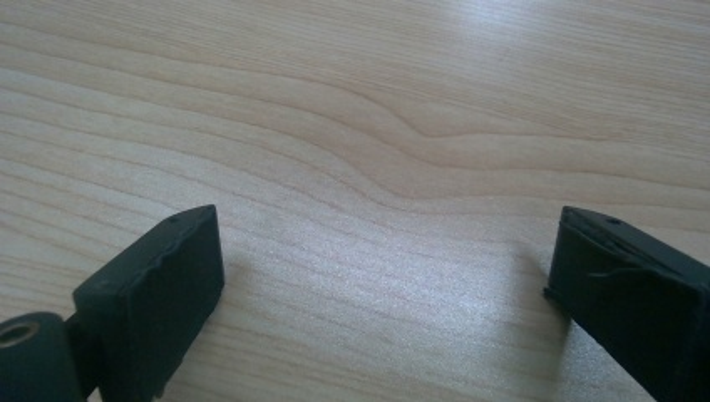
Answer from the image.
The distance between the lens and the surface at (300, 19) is 15 centimetres.
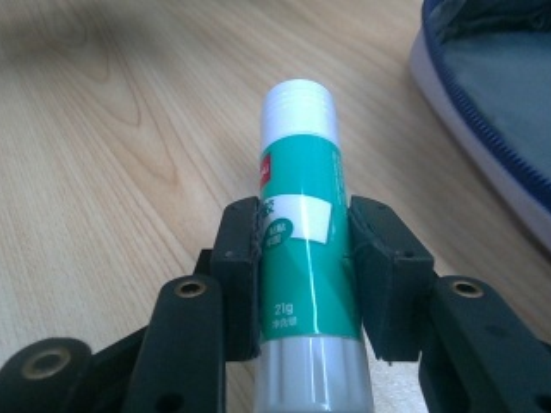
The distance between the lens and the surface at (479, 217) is 14 centimetres.
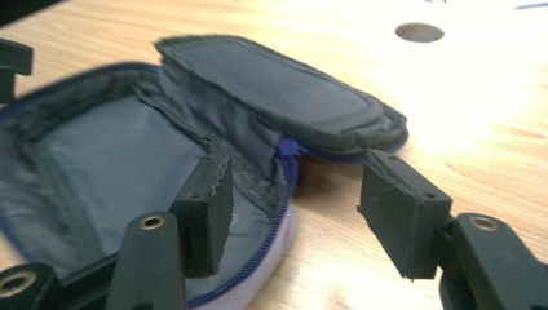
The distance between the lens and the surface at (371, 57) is 28 centimetres.
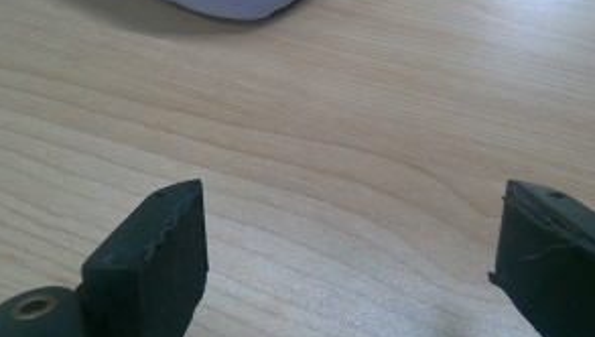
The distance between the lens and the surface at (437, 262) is 13 centimetres.
